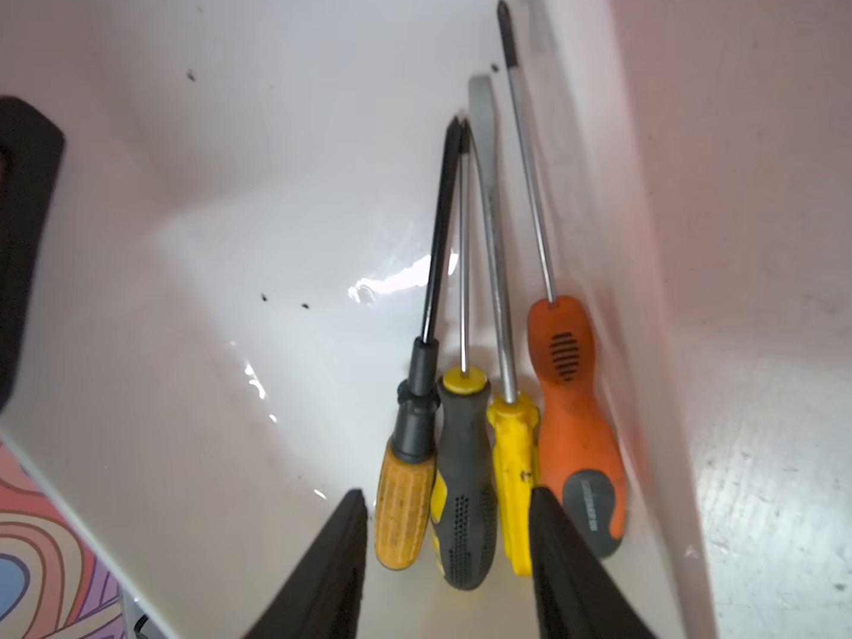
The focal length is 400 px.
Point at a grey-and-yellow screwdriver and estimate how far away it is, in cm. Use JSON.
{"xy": [409, 456], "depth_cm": 14.6}
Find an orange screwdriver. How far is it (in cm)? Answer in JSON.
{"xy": [579, 456], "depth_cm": 12.6}
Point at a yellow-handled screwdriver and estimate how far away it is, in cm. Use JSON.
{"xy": [512, 414], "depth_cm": 13.9}
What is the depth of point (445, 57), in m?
0.117
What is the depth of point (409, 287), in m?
0.144
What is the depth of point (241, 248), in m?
0.145
